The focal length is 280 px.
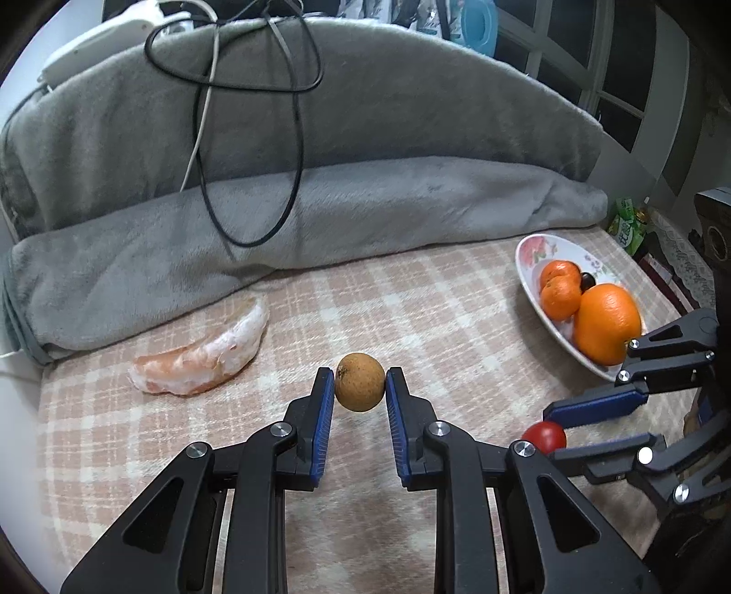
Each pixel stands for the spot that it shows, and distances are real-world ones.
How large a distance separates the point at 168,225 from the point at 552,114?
449mm

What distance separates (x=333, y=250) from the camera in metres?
0.218

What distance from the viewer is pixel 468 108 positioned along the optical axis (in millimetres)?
217

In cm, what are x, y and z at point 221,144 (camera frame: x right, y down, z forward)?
(-10.4, -12.0, 16.8)

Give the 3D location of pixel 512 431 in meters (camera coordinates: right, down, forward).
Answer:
(0.098, 0.082, 0.147)

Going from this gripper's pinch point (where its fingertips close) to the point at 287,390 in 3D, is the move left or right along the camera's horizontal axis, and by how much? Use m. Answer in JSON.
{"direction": "left", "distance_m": 0.042}

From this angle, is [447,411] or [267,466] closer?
[267,466]

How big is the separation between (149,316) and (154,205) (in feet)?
0.273

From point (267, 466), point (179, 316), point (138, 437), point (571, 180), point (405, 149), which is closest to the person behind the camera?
point (267, 466)

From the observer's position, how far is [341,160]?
22.1cm

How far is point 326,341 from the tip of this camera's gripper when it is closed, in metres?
0.057

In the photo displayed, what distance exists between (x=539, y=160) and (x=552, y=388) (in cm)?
32.1

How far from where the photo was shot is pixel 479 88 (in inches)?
7.92

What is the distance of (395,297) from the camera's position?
214mm

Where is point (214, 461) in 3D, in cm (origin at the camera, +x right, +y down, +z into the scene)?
(-4.3, 4.7, 6.6)

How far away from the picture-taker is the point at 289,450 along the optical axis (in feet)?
0.243

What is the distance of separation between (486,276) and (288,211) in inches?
7.32

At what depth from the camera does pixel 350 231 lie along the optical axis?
214 mm

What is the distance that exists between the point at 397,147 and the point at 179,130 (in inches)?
7.37

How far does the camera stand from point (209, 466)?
6.1 cm

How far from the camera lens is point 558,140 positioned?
28.2 cm

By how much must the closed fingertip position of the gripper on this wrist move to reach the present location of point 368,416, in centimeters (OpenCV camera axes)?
(0.5, 2.9, 2.1)

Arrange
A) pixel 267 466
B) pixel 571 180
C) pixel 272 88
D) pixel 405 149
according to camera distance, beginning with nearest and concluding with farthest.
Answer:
pixel 267 466 → pixel 272 88 → pixel 405 149 → pixel 571 180

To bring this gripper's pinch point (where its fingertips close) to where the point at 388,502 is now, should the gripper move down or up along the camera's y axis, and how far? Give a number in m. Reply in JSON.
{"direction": "down", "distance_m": 0.068}

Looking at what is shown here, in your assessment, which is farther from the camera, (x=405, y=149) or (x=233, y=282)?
(x=405, y=149)

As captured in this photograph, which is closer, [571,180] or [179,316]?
[179,316]

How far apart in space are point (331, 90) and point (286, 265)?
5.63 inches
